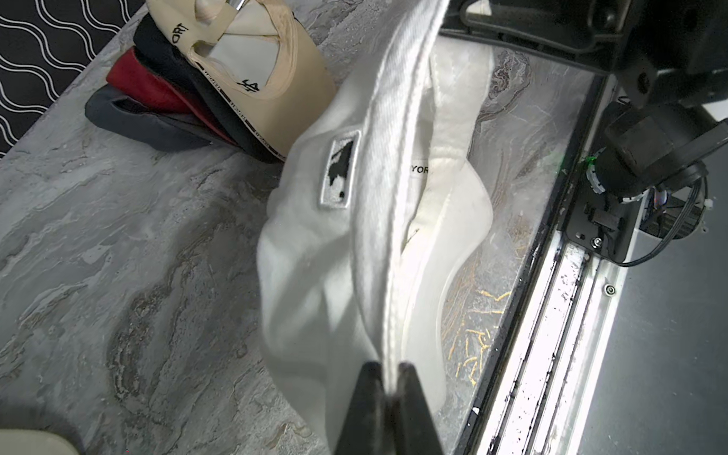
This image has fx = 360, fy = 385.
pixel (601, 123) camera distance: 0.440 m
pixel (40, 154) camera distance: 0.531 m
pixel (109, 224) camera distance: 0.491 m
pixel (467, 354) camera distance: 0.402 m
